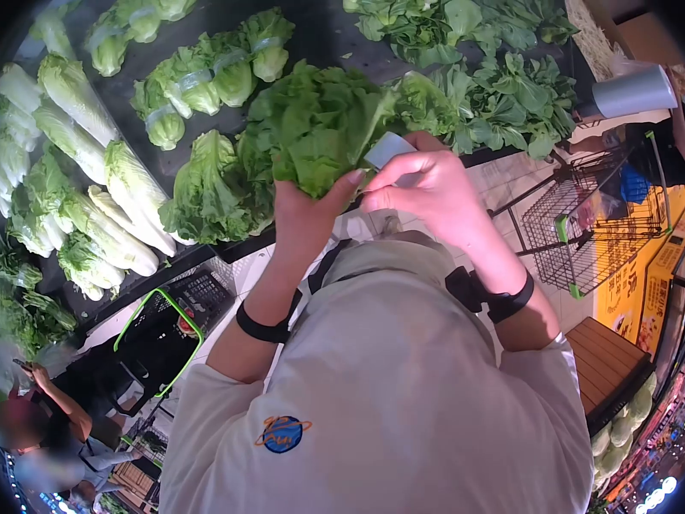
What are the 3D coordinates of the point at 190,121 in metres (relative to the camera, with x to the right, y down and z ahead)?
(-0.346, -0.315, 0.473)

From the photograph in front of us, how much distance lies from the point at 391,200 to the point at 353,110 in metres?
0.098

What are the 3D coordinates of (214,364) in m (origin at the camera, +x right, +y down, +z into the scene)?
(-0.179, 0.149, 0.316)

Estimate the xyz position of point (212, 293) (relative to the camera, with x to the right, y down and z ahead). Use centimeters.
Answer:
(-75.9, 20.7, 140.0)

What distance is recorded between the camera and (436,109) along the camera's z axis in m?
0.425

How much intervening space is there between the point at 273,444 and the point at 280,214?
23.5cm

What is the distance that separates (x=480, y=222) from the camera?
0.213 metres

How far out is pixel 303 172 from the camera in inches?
10.32

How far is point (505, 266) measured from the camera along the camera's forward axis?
222 mm

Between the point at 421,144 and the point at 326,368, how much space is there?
10.10 inches

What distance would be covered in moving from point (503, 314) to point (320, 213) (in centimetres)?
24.2

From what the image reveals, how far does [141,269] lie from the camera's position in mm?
635

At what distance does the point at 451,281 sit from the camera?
1.019 ft

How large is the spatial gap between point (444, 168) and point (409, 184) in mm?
42

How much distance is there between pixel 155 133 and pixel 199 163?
155mm

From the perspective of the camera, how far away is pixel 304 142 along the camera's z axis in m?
0.230

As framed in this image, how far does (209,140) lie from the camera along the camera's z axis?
17.22 inches

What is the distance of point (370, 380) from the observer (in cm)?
23.3
